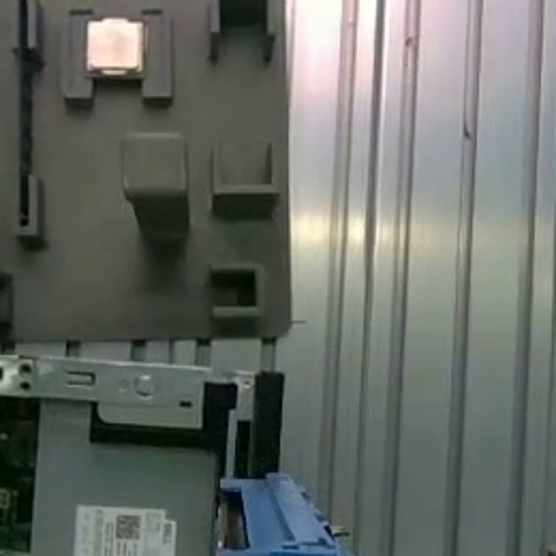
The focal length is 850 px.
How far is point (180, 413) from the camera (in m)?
0.35
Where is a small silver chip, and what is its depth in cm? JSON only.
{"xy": [112, 39], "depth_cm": 50.5}
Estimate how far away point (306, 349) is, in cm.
52.5
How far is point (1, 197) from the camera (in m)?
0.51
